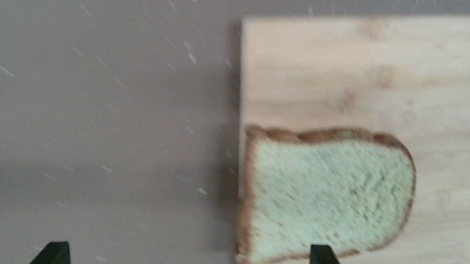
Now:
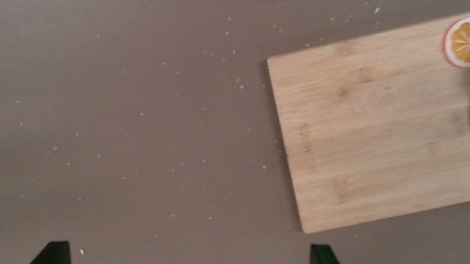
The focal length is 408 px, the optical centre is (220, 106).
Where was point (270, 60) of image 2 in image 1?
[249, 20]
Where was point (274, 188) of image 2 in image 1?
[210, 223]
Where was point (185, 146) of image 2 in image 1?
[77, 139]
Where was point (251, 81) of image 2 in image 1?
[209, 51]
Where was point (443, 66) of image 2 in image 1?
out of view
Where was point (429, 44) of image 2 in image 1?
out of view
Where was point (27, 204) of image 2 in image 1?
out of view
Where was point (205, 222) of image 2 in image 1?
[91, 263]
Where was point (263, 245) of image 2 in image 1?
out of view
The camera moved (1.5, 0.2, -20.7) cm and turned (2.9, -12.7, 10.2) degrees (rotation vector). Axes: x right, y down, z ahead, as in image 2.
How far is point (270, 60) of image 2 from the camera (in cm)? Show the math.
Same point in image 1: (249, 20)
Lens distortion: small
With the camera's turn undone = (249, 20) rotated by (-2.9, 12.7, -10.2) degrees = (327, 26)
Shift in x = 327 − 270 = 57 px
Pixels from centre = 327 − 220 = 107 px
Depth = (focal length × move right − pixels from centre × move ahead) / shift = (408 × 1.5 − 107 × (-20.7)) / 57 = (612 − (-2214.9)) / 57 = 2826.9 / 57 = 49.6 cm
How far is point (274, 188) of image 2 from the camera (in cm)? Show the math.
Same point in image 1: (210, 223)
Lens distortion: small
With the camera's turn undone = (210, 223) rotated by (-2.9, 12.7, -10.2) degrees = (326, 241)
Shift in y = 241 − 188 = 53 px
Pixels from centre = 241 − 106 = 135 px
Depth = (focal length × move down − pixels from centre × move ahead) / shift = (408 × 0.2 − 135 × (-20.7)) / 53 = (81.6 − (-2794.5)) / 53 = 2876.1 / 53 = 54.3 cm
